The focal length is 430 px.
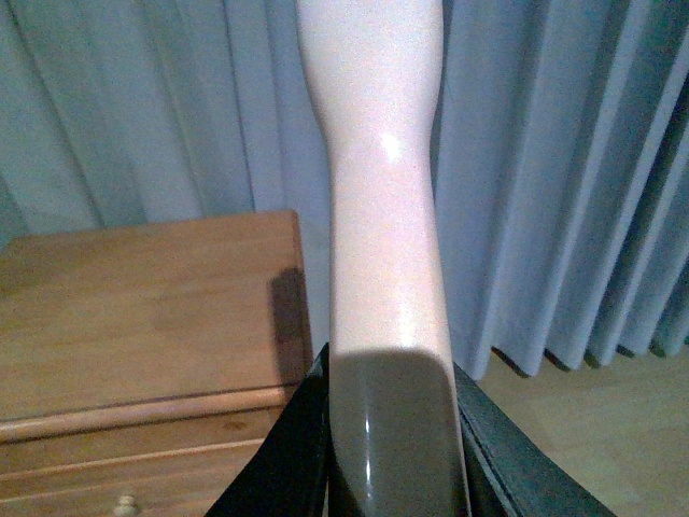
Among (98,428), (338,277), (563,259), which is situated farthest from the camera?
(563,259)

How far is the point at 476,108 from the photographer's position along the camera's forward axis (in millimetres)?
712

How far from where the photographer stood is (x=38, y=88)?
0.61 m

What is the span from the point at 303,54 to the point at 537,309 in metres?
0.99

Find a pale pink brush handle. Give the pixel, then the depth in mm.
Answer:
(383, 236), 85 mm

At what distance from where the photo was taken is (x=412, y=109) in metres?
0.10

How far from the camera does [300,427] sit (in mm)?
71

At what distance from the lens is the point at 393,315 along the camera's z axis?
7.9 centimetres

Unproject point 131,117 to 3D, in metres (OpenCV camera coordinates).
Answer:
(-0.326, -0.223, 0.652)

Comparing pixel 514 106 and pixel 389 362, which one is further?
pixel 514 106

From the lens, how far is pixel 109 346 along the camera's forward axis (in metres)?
0.50

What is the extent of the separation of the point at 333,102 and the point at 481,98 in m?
0.69

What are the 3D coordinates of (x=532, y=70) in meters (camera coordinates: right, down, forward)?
(0.287, -0.295, 0.650)

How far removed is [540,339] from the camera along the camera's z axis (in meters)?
1.02

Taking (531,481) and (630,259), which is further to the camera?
(630,259)

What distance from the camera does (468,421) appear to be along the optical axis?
0.07 m

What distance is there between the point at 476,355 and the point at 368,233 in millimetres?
1013

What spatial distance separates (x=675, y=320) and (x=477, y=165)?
757 mm
